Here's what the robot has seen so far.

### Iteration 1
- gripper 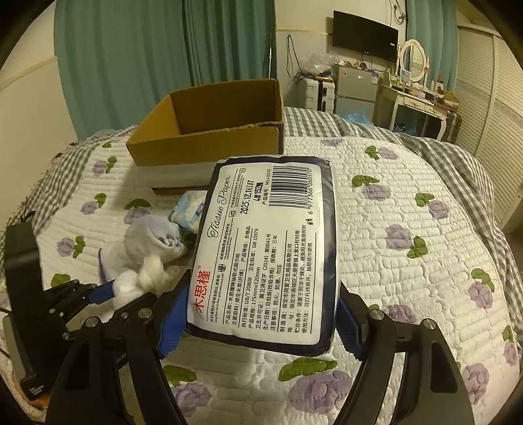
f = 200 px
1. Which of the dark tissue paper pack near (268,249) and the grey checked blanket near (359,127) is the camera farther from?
the grey checked blanket

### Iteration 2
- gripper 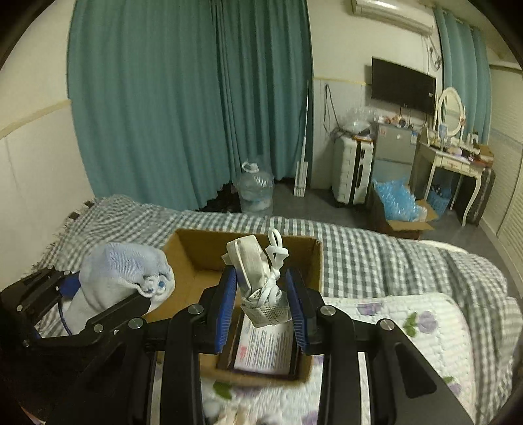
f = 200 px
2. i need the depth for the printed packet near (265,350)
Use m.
0.196 m
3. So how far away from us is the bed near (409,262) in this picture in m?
0.311 m
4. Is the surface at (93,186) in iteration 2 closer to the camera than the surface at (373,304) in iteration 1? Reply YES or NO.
NO
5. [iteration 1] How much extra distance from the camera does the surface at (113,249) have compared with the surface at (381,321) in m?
0.123 m
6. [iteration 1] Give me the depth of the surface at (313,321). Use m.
0.069 m
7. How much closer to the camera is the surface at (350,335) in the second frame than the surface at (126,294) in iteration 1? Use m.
0.070 m
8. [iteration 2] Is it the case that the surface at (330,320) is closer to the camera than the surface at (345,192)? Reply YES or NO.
YES
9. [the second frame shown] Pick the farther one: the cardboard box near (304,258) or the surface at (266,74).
the surface at (266,74)
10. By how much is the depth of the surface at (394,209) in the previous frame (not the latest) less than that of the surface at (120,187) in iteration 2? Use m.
0.577 m
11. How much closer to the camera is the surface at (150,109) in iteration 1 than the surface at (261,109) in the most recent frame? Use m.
0.552 m
